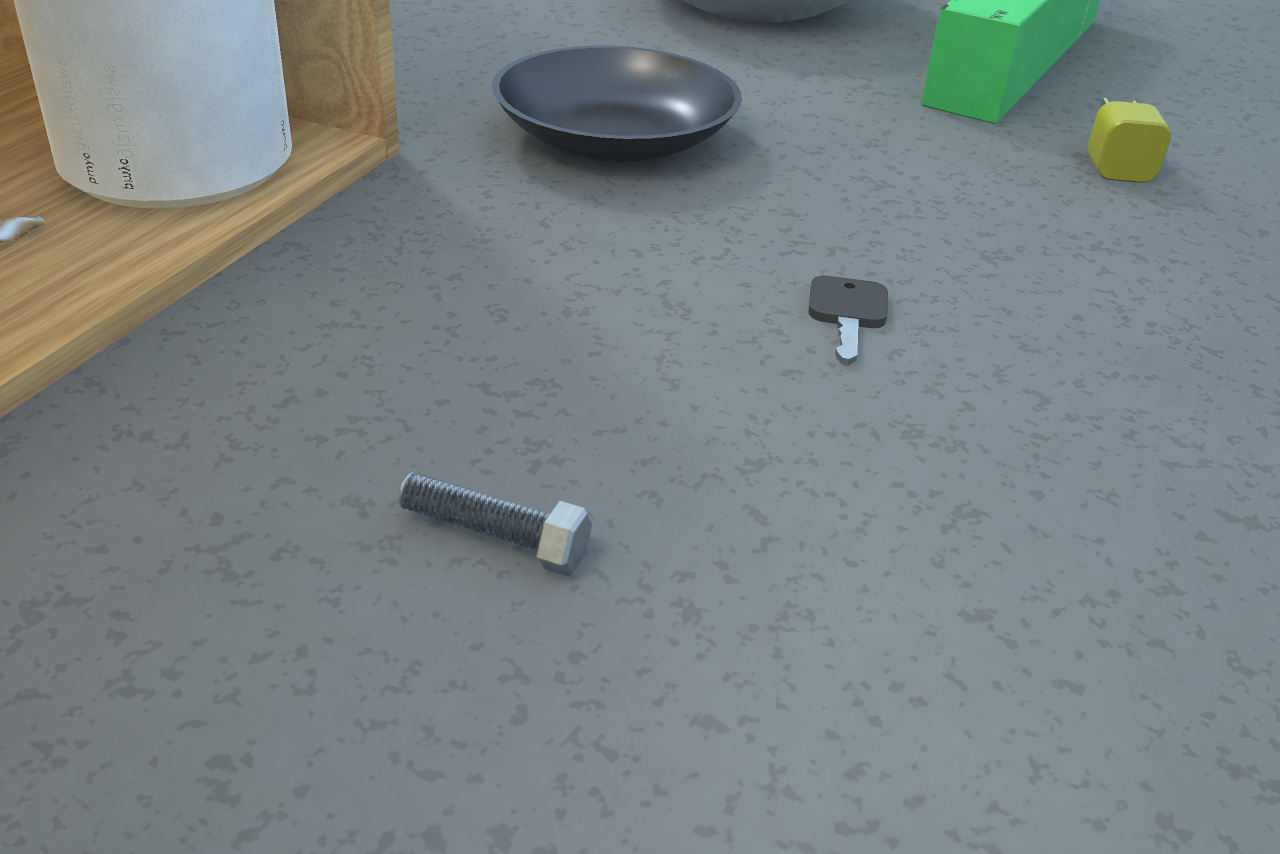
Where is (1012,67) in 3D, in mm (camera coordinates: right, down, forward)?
(170, -164, 549)

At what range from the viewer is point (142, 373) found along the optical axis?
36.2 cm

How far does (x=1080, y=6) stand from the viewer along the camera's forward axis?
2.100 feet

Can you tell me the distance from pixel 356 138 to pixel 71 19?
12.3 cm

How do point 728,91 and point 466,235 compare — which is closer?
point 466,235

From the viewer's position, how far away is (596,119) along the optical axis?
0.528 metres

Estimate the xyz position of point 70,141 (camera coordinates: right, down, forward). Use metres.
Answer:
(-0.195, -0.098, 0.413)

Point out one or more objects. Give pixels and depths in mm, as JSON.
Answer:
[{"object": "bowl", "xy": [616, 100], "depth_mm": 546}, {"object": "bolt", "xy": [504, 520], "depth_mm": 301}]

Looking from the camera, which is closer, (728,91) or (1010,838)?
(1010,838)

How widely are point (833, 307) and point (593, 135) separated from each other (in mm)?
126

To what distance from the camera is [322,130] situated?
0.491 metres

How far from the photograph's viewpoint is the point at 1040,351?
15.76 inches

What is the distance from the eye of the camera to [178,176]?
0.417 metres

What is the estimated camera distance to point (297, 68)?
48.5 cm

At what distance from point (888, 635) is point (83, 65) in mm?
311

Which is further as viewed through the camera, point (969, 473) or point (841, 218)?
point (841, 218)

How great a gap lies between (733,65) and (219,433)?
0.361m

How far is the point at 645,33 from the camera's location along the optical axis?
0.636m
